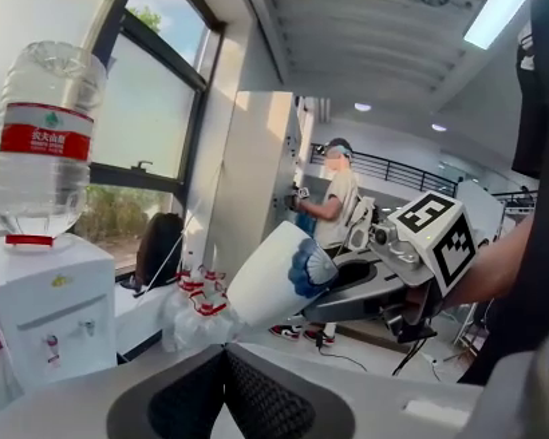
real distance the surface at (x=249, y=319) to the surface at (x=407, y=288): 15.9 cm
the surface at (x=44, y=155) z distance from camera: 22.8 cm
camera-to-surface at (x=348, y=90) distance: 255.3 cm
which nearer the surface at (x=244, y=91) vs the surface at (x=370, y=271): The surface at (x=370, y=271)
